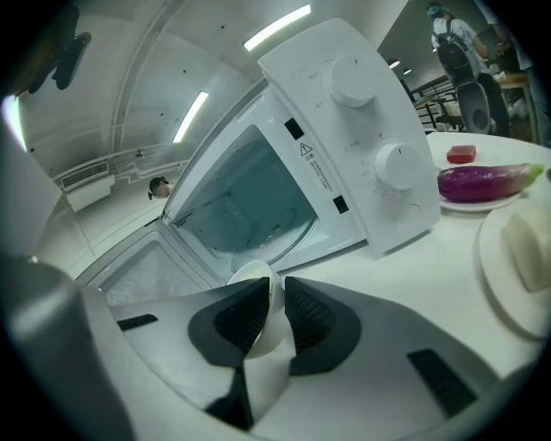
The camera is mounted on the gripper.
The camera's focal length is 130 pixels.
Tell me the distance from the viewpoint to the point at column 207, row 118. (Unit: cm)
290.2

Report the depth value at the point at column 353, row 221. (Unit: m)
0.152

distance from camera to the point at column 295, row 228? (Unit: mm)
256

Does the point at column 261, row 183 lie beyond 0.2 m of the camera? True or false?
True

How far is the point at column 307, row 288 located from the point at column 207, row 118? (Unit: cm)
444.2

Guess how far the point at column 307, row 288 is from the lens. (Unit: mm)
83

